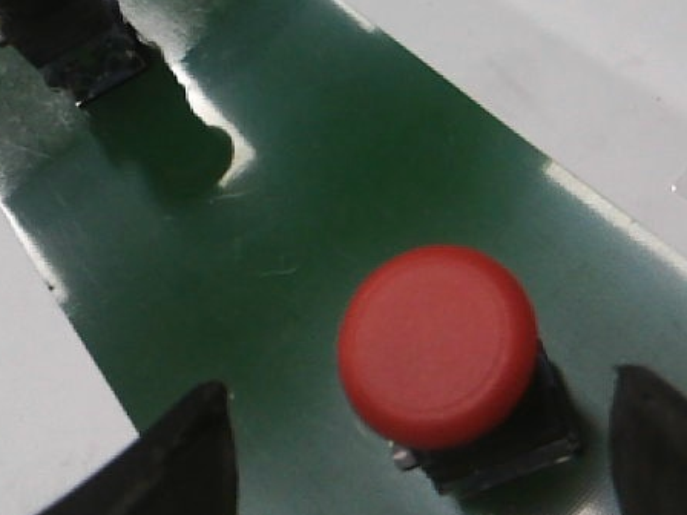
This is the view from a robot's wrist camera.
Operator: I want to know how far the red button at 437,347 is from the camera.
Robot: About 14.9 centimetres from the camera.
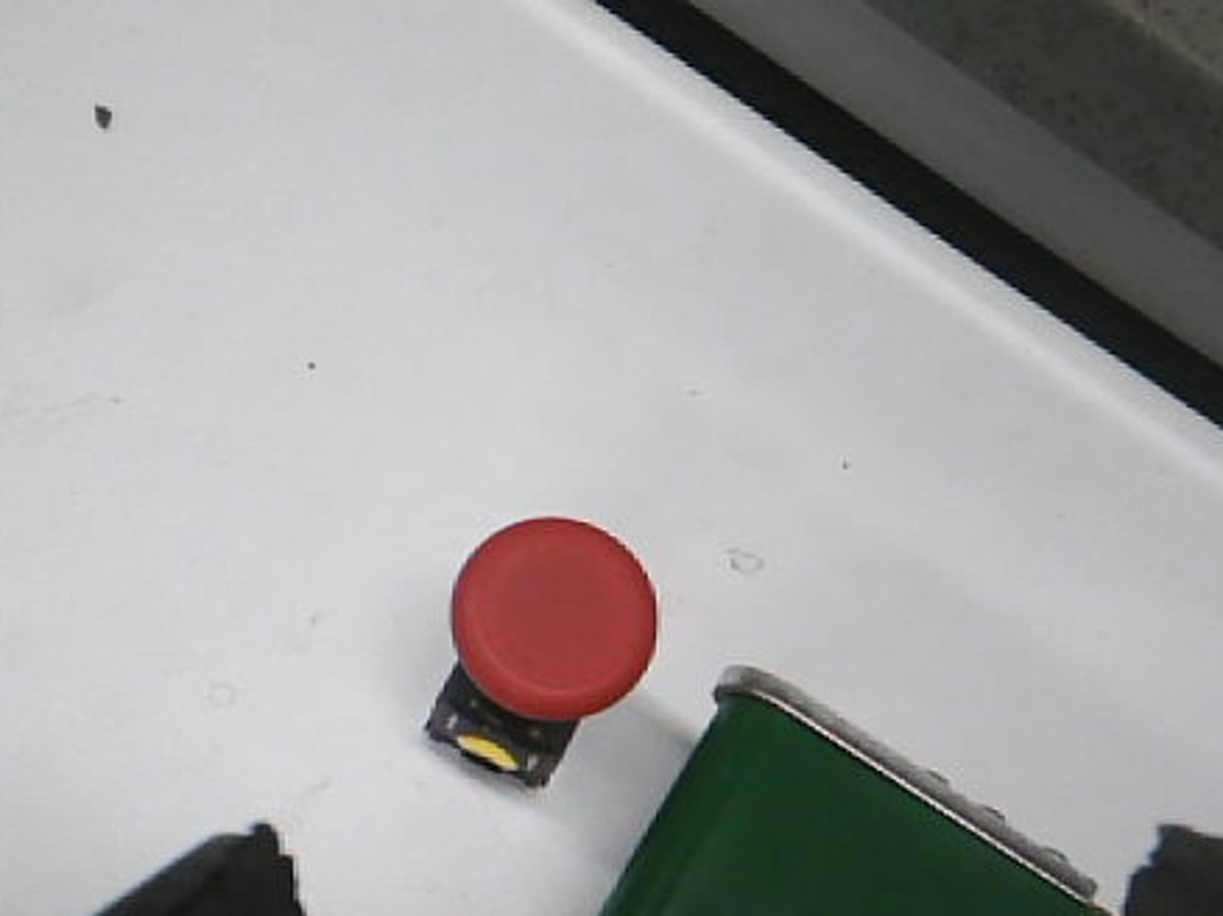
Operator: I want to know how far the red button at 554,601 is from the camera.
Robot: About 24.9 centimetres from the camera.
